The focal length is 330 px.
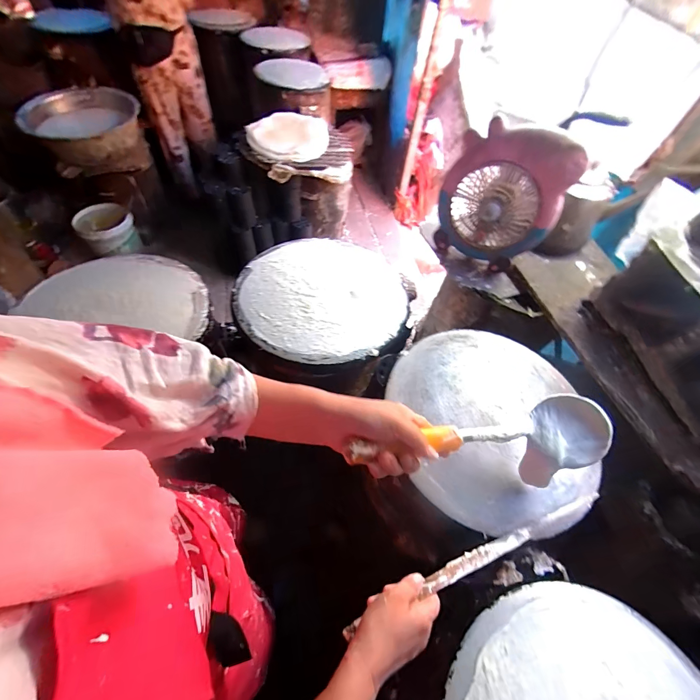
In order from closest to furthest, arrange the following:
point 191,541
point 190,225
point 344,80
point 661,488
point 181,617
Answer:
point 181,617 → point 191,541 → point 661,488 → point 190,225 → point 344,80

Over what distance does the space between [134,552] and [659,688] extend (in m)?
0.615

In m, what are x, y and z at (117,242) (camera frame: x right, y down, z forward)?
(-1.233, -0.572, 1.737)

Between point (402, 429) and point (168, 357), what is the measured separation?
0.242 meters

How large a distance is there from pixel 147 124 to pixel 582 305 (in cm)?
220.1

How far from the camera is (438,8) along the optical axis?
5.480 feet

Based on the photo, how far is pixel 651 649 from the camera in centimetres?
41.7

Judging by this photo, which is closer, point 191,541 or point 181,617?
point 181,617

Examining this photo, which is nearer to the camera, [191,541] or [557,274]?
[191,541]

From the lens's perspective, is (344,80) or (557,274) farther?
(344,80)

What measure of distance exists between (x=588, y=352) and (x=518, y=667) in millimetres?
567

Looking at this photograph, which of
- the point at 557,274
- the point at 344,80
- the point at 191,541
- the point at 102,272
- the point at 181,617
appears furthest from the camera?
the point at 344,80

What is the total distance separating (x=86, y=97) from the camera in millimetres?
1581

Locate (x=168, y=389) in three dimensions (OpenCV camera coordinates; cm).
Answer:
(-17.0, 3.7, 30.7)

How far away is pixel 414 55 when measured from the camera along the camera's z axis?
6.665 feet

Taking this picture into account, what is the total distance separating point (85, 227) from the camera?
165.4 centimetres

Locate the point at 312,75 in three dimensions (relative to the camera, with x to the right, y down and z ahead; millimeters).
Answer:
(-192, -1424, 1700)

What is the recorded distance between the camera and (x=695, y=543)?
1.980 ft

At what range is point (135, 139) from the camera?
1.538 metres

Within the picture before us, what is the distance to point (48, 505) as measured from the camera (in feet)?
0.565

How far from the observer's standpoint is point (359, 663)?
12.56 inches

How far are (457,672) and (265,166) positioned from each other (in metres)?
1.647

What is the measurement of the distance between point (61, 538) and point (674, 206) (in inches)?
35.83
